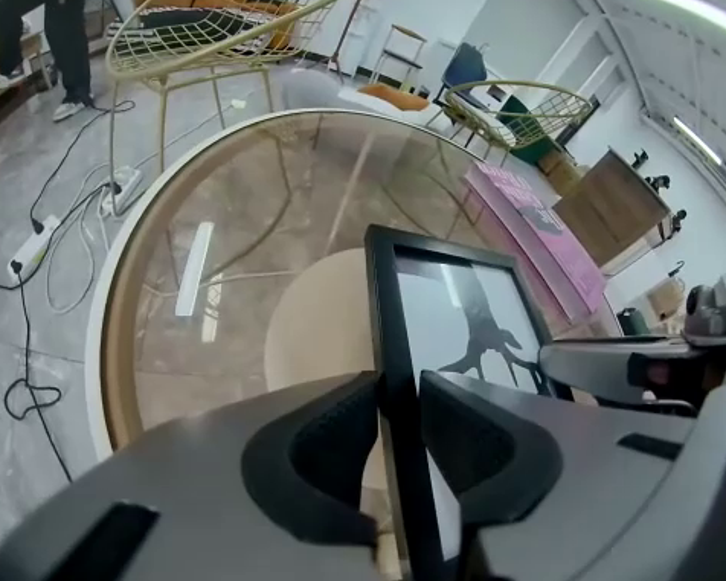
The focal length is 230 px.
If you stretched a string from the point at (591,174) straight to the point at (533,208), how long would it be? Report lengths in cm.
Approximately 122.6cm
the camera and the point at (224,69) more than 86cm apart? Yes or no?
Yes
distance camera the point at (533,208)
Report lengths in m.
Approximately 0.245m
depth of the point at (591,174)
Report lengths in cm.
Approximately 78.1cm
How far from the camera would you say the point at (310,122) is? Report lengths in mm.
Approximately 240mm
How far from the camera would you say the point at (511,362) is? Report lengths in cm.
Approximately 12.1cm
